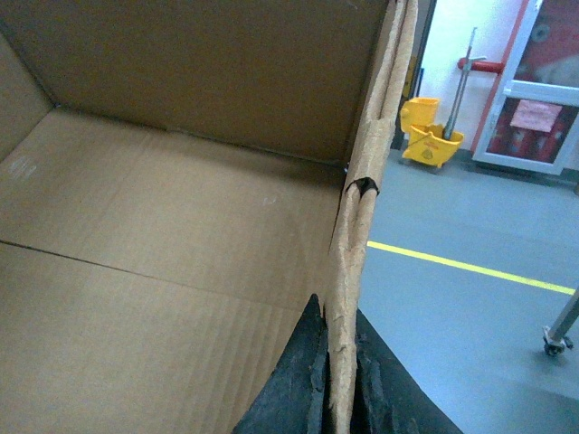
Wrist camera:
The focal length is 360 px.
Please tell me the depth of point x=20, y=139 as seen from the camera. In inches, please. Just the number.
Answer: 12.9
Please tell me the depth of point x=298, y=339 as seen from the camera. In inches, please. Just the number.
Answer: 2.9
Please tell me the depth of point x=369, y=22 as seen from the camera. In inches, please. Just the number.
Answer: 8.4
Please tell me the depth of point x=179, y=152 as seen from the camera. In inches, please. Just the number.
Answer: 13.0
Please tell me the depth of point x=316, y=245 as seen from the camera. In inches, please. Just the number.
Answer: 11.3
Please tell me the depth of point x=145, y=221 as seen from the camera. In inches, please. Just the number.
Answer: 11.5
